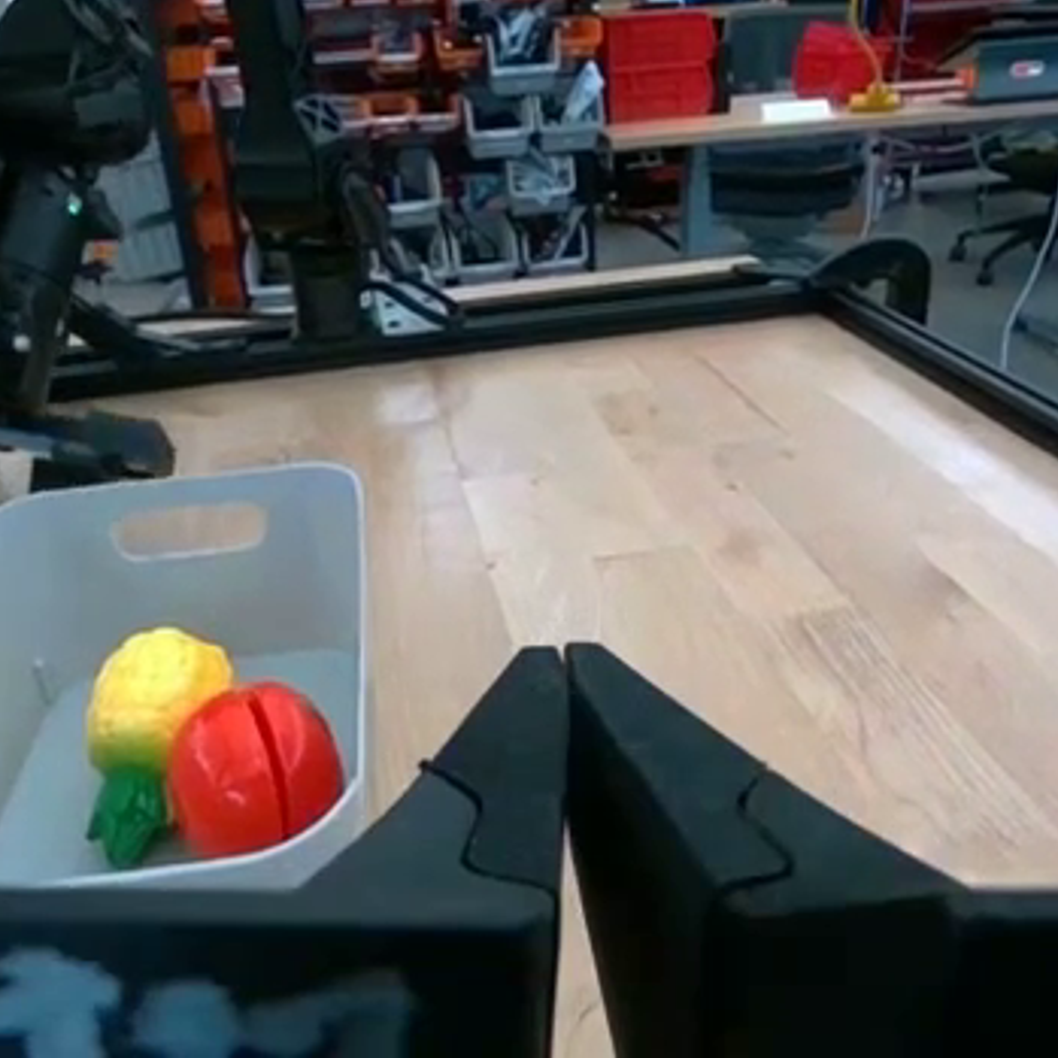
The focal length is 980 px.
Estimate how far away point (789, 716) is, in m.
0.338
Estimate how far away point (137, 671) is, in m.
0.313
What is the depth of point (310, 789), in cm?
27.8
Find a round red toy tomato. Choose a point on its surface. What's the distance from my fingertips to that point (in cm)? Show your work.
Where the fingertips would meet: at (557, 687), depth ~ 10.9 cm
Round red toy tomato: at (253, 756), depth ~ 27.4 cm
Ahead = object depth - fingertip depth = 27.4 - 10.9 = 16.5 cm
Right of the fingertips ~ -6.9 cm
Down from the fingertips ~ 4.8 cm
Straight-line distance = sqrt(ahead**2 + right**2 + down**2) = sqrt(16.5**2 + (-6.9)**2 + 4.8**2) = 18.5 cm
